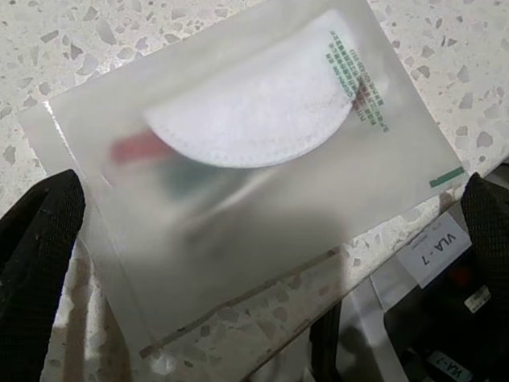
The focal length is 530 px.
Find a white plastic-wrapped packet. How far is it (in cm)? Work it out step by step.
Location: (250, 144)
Edge pixels: (186, 38), (300, 266)
Span in pixels = sqrt((300 - 186)^2 + (266 - 38)^2) = 255 px
True span: about 6.9 cm
Distance = focal length * true span / span in pixels = 530 * 6.9 / 255 = 14.3 cm
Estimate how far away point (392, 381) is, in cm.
71.5
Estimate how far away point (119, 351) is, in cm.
13.6
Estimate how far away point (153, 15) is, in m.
0.146
